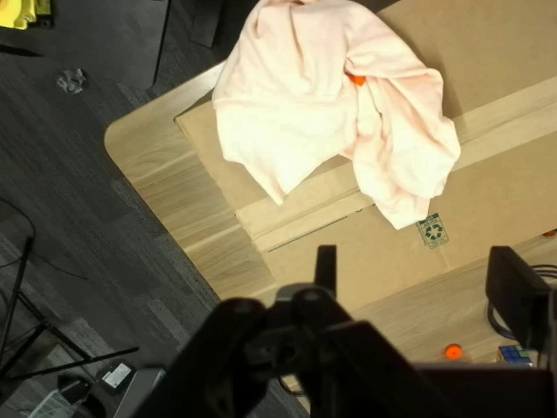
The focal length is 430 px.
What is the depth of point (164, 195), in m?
0.832
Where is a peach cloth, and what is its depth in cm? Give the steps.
Pixel: (300, 104)
Edge pixels: (227, 58), (451, 170)
Apparent size = √((451 - 227)² + (170 - 58)²) = 250 px
True size ≈ 28.6 cm
Distance from the camera = focal length × true size / apparent size = 430 × 28.6 / 250 = 49.2 cm
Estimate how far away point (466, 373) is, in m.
0.094
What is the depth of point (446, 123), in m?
0.456
